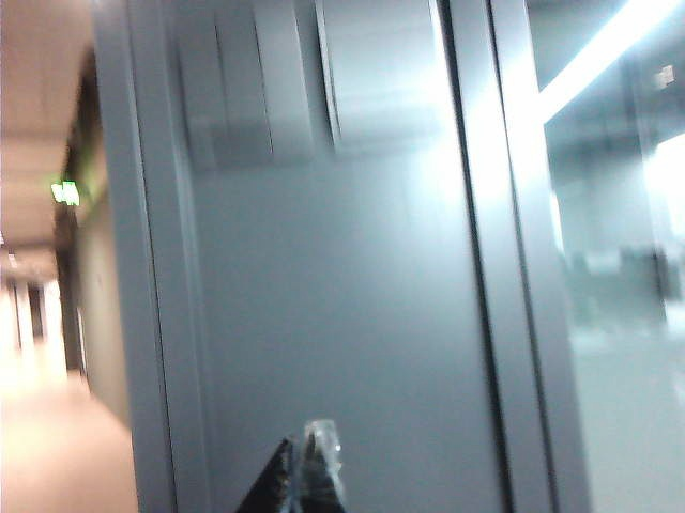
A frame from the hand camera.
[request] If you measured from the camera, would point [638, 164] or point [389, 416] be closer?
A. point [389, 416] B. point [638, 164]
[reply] A
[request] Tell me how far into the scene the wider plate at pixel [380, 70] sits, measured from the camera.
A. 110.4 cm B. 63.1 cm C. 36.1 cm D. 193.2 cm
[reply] C
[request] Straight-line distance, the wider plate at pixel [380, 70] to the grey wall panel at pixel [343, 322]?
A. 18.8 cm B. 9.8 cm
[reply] A
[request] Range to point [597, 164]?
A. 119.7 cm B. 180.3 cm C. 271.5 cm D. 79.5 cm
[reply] C
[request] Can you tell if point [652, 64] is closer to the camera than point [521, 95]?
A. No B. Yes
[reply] A
